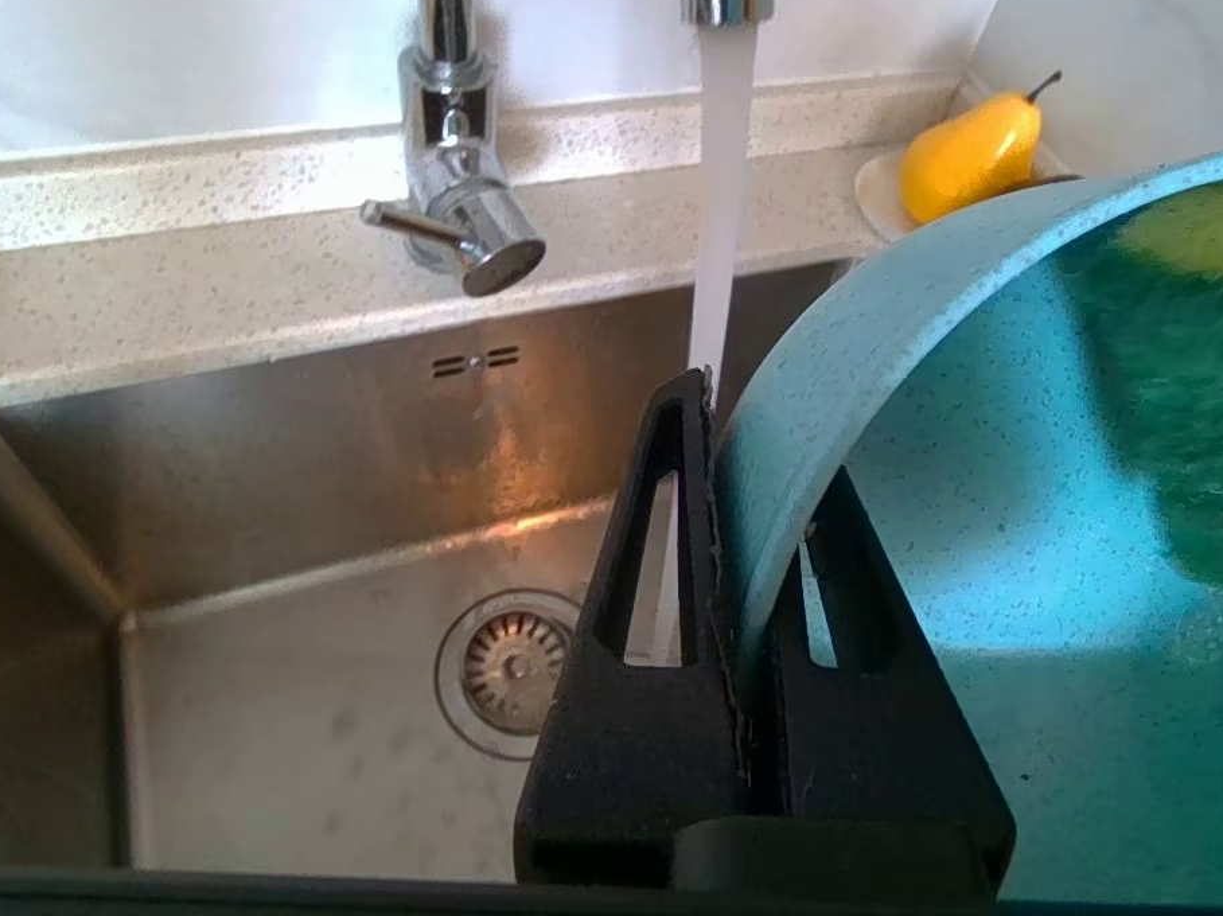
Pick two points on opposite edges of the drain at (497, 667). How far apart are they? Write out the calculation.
Real size ≈ 10.5 cm
Opposite edges: (472, 744), (523, 590)
Apparent size = √((523 - 472)² + (744 - 590)²) = 162 px
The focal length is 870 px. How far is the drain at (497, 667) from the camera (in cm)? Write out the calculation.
Distance from the camera = focal length × real size / apparent size = 870 × 10.5 / 162 = 56.4 cm
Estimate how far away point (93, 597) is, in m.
0.513
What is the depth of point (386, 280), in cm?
46.1
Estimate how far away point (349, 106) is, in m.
0.466
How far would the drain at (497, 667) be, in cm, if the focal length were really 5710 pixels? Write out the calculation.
Distance from the camera = focal length × real size / apparent size = 5710 × 10.5 / 162 = 370.1 cm
